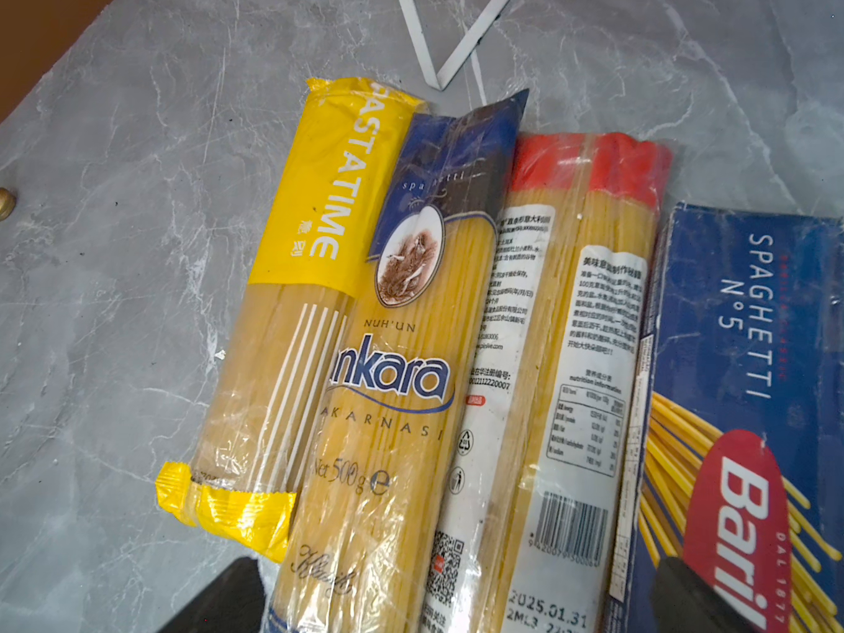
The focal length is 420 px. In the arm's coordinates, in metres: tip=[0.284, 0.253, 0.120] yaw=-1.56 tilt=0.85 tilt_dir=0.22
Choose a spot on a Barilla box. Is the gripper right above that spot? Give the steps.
Barilla box: pixel (735, 487)
Going straight down, the gripper lands at: (503, 548)
Error right in the image ~ 0.083 m
Error up in the image ~ 0.019 m
Image right, in the arm's axes = (cos(yaw), sin(yaw)) = (cos(-1.56), sin(-1.56)) = (0.011, -1.000)
Image up, in the arm's axes = (-sin(yaw), cos(yaw)) = (1.000, 0.011)
Move = error right * image right + error up * image up = 0.083 * (0.011, -1.000) + 0.019 * (1.000, 0.011) = (0.020, -0.083) m
Goal = tip + move = (0.284, 0.253) + (0.020, -0.083) = (0.304, 0.170) m
Length of the move = sqrt(0.020**2 + (-0.083)**2) = 0.085 m
Lined up (within 0.02 m)? 0.085 >= 0.02, so no
